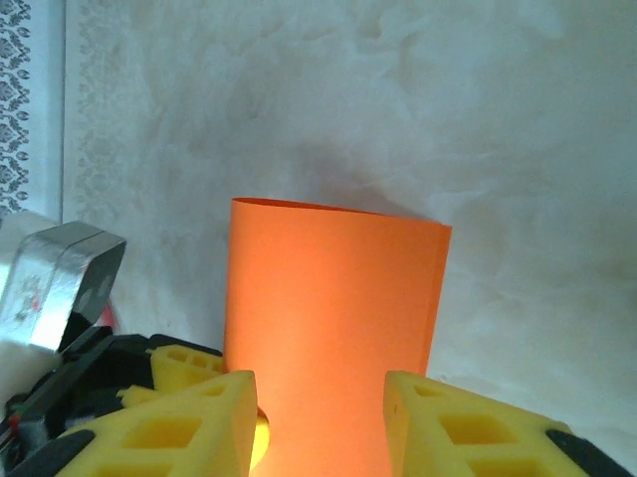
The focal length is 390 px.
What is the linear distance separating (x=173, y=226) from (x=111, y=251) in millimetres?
147

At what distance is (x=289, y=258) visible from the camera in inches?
5.90

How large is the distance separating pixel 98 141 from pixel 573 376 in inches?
19.41

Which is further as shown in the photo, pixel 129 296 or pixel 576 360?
pixel 129 296

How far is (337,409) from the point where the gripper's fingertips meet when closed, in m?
0.071

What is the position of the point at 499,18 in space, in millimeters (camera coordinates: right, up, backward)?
(59, 74, -127)

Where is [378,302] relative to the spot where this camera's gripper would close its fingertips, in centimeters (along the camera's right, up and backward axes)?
(2.2, 1.3, -5.2)

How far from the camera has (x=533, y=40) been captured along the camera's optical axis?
0.391 feet

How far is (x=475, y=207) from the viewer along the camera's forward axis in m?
0.133

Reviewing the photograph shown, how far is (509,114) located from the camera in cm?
12.5

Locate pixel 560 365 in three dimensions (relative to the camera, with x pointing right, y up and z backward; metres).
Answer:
(0.072, -0.036, -0.115)

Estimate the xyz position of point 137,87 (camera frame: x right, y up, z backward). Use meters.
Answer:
(-0.166, 0.142, -0.356)

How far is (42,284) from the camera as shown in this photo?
140mm

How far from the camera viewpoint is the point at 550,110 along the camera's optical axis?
116mm

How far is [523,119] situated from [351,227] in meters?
0.065

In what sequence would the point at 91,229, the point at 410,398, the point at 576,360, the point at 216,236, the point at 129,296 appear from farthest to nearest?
the point at 129,296, the point at 216,236, the point at 91,229, the point at 576,360, the point at 410,398

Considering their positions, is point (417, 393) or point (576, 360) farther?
point (576, 360)

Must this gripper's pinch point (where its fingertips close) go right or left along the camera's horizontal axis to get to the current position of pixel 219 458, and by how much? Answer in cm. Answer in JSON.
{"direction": "left", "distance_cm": 1.7}

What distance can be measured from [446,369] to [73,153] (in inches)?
22.46

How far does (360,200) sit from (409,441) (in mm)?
112

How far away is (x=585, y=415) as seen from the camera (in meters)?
0.111

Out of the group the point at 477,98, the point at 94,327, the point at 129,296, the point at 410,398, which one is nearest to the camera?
the point at 410,398

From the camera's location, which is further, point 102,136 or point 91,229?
point 102,136

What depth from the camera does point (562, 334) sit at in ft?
0.376

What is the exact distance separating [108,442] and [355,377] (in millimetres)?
104

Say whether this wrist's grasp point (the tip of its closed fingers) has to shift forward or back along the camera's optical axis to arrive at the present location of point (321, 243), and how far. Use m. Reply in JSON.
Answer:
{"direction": "forward", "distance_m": 0.052}

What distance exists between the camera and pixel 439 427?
6.5 centimetres
